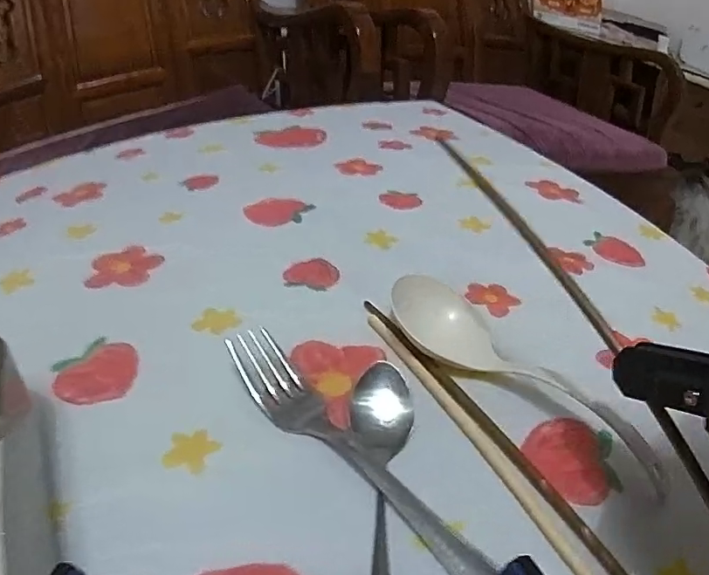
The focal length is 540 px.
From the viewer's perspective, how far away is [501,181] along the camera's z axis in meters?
0.497

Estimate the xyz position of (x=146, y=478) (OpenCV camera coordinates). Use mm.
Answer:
(-88, 78, 203)

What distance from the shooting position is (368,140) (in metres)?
0.572

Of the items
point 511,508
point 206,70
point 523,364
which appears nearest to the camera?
point 511,508

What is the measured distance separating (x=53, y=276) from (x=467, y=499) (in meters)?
0.307

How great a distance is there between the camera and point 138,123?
102.9cm

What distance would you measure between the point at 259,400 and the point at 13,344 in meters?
0.165

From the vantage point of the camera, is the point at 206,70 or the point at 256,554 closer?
the point at 256,554

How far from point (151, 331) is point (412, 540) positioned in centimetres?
18.3

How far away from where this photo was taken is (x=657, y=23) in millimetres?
1509

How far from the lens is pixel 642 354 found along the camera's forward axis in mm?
174

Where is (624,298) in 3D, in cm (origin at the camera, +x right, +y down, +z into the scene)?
(18.8, -0.1, 34.2)

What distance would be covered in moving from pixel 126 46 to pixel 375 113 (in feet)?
2.464

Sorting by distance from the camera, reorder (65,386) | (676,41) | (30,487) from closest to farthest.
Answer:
(30,487)
(65,386)
(676,41)

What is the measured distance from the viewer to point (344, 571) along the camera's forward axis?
17.4 centimetres

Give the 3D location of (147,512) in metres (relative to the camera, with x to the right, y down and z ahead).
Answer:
(-0.083, 0.088, 0.189)

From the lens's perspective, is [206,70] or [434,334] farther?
[206,70]

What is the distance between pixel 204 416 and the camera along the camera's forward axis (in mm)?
234

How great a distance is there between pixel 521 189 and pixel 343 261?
8.78 inches

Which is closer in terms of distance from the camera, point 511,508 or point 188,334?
point 511,508

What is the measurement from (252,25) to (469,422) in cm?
118.2

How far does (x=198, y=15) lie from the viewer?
3.672 feet

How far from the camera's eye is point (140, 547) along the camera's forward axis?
175 millimetres
